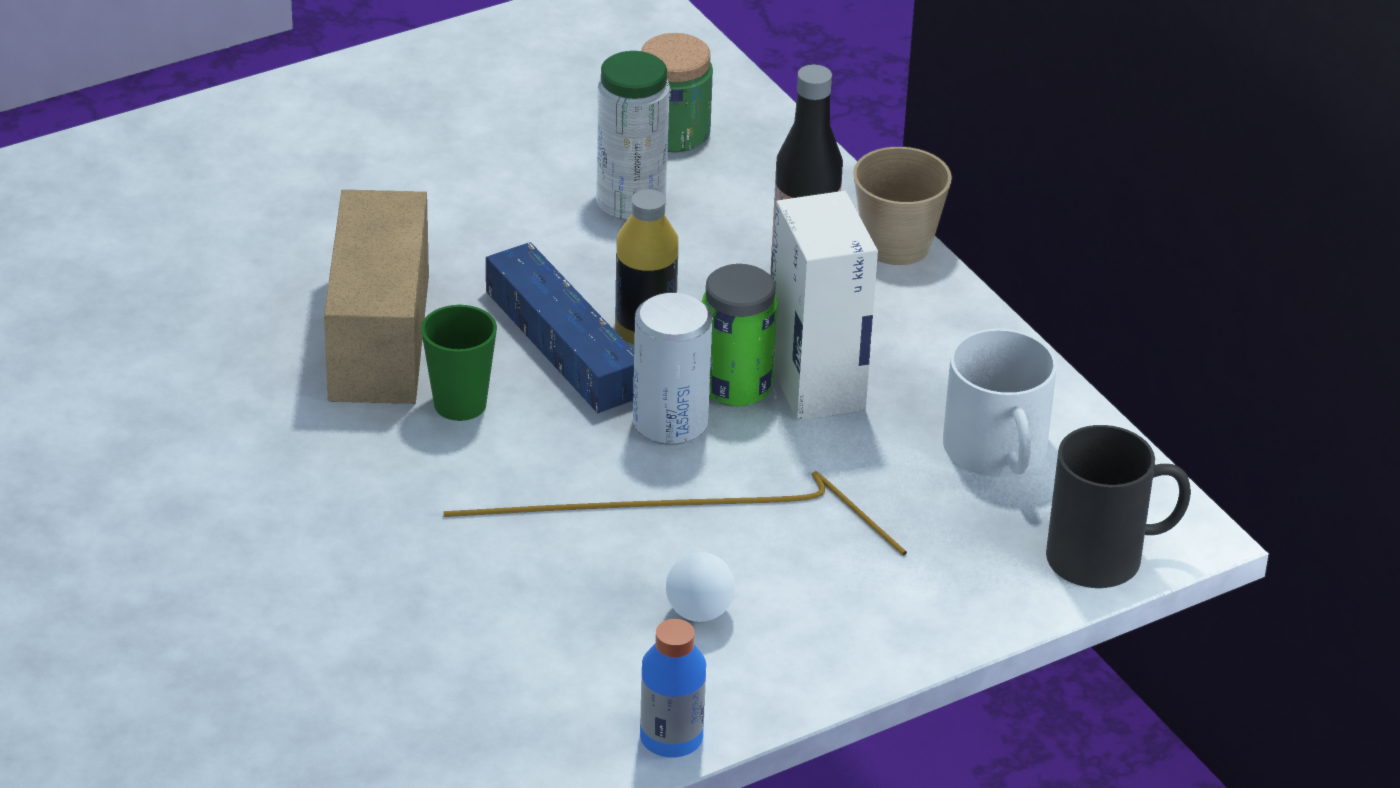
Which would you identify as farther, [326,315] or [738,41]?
[738,41]

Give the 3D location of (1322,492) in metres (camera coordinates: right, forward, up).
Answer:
(0.620, 3.558, -0.098)

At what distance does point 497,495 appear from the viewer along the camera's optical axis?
3.05 meters

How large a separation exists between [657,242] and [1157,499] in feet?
1.61

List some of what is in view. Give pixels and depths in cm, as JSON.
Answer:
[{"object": "box", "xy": [562, 325], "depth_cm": 316.6}]

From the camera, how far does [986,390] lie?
3.03m

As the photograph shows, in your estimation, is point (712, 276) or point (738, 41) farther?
point (738, 41)

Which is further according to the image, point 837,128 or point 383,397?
point 837,128

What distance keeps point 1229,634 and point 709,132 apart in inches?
32.39

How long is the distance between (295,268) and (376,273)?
0.608 ft

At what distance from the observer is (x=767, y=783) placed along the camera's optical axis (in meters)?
3.88

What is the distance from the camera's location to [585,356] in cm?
313.3

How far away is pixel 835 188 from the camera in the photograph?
126.12 inches

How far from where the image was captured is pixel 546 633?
291.6 cm

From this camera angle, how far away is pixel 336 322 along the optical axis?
10.112 feet

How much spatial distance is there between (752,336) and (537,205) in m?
0.37

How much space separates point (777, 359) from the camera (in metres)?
3.17

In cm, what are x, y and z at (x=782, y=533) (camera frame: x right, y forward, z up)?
(7.0, 302.0, -11.8)
